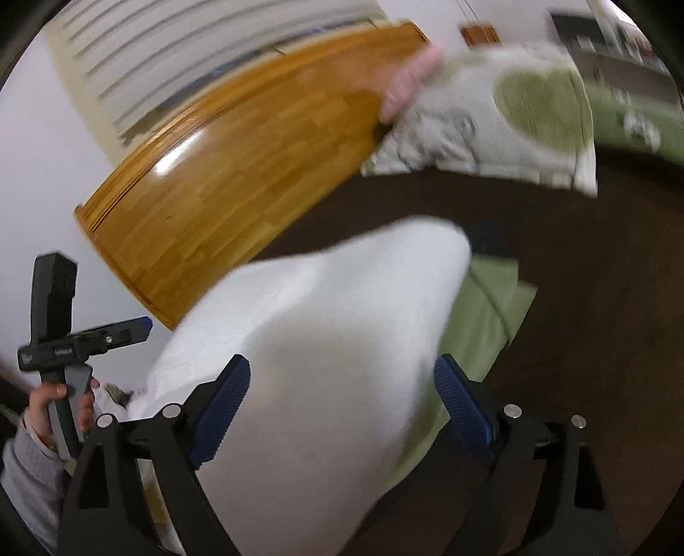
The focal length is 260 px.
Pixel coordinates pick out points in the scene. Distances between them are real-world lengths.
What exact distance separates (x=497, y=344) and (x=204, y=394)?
19.8 centimetres

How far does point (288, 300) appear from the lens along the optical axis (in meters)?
0.221

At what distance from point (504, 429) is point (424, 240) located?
6.22 inches

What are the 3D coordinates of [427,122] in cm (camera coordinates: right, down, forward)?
(22.0, -41.1, 54.7)

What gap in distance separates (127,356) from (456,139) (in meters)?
1.226

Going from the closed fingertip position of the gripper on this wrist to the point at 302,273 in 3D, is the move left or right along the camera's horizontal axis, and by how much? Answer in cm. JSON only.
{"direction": "left", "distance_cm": 3.6}

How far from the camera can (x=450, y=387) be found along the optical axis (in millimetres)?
93

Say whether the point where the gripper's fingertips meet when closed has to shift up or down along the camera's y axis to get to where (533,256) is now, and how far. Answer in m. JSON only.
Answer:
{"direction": "up", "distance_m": 0.077}

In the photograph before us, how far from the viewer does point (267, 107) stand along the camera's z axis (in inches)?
23.67

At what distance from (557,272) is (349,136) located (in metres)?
0.710

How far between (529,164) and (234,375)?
59.1 cm

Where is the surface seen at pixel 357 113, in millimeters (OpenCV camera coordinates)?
(57, -562, 733)

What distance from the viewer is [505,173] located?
1.462 ft

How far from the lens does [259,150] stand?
631mm

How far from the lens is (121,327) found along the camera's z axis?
155 millimetres

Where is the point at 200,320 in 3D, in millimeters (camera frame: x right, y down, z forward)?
(-140, 36, 236)

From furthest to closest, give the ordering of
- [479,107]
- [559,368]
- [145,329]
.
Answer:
[479,107] → [559,368] → [145,329]

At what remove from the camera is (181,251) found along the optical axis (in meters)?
0.599

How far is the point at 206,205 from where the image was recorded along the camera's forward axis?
60.3 centimetres

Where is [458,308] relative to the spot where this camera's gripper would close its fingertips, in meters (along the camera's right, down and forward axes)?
(0.089, -0.019, 0.057)

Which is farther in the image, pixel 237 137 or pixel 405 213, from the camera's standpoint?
pixel 237 137

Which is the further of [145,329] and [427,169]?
[427,169]

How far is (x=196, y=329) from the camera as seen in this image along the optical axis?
0.228 m

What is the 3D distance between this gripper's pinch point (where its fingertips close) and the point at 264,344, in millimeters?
87

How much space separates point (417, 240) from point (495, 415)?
15.4 centimetres

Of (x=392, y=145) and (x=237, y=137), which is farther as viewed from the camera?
(x=392, y=145)

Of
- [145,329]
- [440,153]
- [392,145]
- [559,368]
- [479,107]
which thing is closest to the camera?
[145,329]
